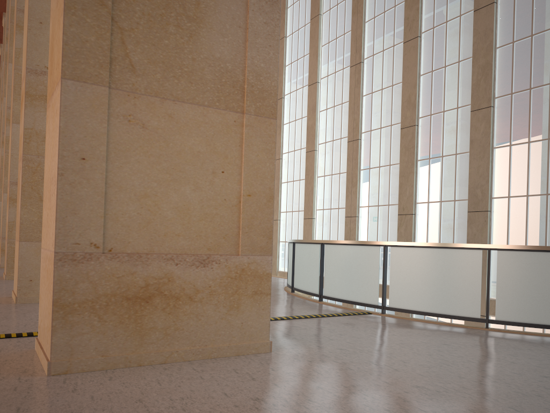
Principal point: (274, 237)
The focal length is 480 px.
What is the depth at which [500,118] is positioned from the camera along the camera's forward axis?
15.8 m

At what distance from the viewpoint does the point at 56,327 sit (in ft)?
18.5

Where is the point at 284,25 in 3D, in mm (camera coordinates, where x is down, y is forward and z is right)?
(-12163, 27281, 570)

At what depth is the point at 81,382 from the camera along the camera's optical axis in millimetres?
5379

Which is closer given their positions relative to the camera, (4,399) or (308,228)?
(4,399)

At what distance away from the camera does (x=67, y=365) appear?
5.69 m

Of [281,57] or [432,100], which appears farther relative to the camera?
[281,57]

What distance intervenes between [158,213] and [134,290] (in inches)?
41.2

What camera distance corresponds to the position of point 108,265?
595 centimetres

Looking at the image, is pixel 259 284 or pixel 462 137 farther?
pixel 462 137

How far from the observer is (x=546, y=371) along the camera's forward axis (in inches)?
259

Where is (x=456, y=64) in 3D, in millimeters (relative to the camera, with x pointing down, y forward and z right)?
(-6309, 17310, 6622)

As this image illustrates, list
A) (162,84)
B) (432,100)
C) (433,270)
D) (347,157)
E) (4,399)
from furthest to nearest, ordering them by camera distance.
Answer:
(347,157)
(432,100)
(433,270)
(162,84)
(4,399)

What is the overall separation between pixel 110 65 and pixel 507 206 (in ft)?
44.5

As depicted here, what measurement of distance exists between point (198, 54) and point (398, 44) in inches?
616

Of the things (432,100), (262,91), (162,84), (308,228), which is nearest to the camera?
(162,84)

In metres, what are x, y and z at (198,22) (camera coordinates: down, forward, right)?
(-2.98, 6.58, -1.06)

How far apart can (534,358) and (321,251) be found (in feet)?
22.5

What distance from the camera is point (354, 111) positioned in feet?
71.6

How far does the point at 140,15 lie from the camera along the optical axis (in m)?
6.16

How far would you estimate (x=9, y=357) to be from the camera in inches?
251

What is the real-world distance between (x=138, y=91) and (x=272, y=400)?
4.16 m

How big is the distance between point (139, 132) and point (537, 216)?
12947 mm
